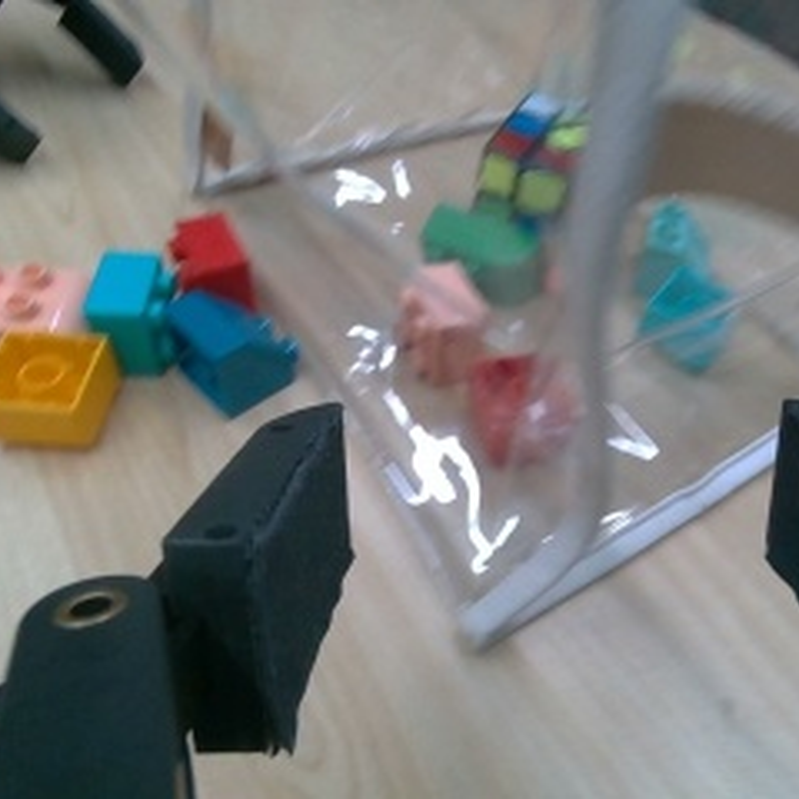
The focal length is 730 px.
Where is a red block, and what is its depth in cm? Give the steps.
Position in the image: (208, 254)
Endpoints: (178, 272), (246, 260)
Span in the image = √((246 - 178)² + (272 - 260)²) = 69 px
Actual span ≈ 2.4 cm
Depth = focal length · actual span / span in the image = 730 · 2.4 / 69 = 25.4 cm
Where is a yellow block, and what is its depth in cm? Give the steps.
Position in the image: (51, 377)
Endpoints: (43, 334), (43, 444)
Span in the image = 444 - 334 = 110 px
Actual span ≈ 3.7 cm
Depth = focal length · actual span / span in the image = 730 · 3.7 / 110 = 24.6 cm
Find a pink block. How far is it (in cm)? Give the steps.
Position in the image: (444, 324)
Endpoints: (442, 264), (442, 384)
Span in the image = 384 - 264 = 120 px
Actual span ≈ 4.4 cm
Depth = focal length · actual span / span in the image = 730 · 4.4 / 120 = 26.8 cm
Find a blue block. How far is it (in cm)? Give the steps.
Position in the image: (238, 361)
Endpoints: (180, 300), (272, 392)
Span in the image = √((272 - 180)² + (392 - 300)²) = 130 px
Actual span ≈ 4.3 cm
Depth = focal length · actual span / span in the image = 730 · 4.3 / 130 = 24.1 cm
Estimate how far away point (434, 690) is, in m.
0.203
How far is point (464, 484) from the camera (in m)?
0.248
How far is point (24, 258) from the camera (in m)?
0.289
